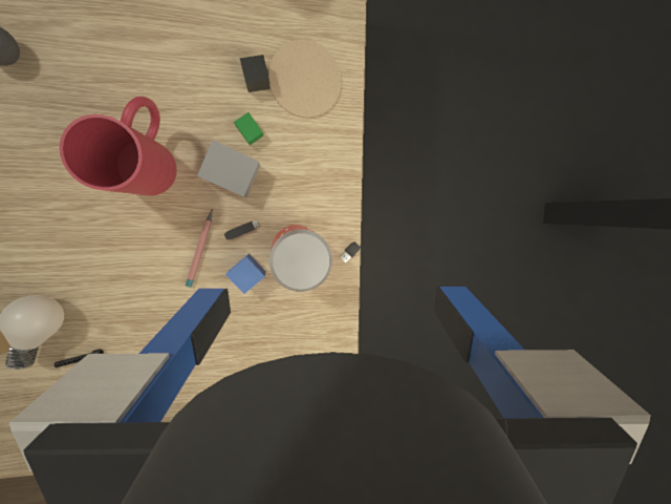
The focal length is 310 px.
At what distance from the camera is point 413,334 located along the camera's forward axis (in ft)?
4.20

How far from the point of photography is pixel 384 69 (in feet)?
3.68

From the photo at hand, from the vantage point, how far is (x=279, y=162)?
0.42 metres

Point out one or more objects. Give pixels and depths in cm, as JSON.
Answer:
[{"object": "mug", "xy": [116, 152], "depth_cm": 37.0}, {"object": "plug", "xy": [241, 230], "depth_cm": 41.3}, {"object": "can", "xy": [300, 258], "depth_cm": 31.5}, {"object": "cube", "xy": [246, 273], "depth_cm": 39.3}, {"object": "pen", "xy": [199, 250], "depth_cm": 40.5}, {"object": "block", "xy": [229, 169], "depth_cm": 37.3}]

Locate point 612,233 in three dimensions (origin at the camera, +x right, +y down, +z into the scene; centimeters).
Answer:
(125.6, -8.3, 139.0)

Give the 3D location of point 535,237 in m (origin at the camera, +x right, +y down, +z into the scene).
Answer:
(0.861, -0.061, 1.323)

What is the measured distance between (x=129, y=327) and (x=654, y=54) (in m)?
2.09

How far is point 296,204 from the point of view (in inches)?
16.82

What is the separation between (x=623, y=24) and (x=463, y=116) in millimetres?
801

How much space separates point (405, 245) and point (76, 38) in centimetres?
106.5

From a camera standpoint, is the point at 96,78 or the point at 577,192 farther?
the point at 577,192

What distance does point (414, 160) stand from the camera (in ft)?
3.89

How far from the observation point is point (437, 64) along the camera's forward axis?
3.784 feet

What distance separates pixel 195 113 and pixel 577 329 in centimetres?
174.4

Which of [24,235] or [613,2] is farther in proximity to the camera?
[613,2]

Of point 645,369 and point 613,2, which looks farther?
point 645,369

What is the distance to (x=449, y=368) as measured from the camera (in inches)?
52.41

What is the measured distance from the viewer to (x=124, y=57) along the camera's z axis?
14.55 inches
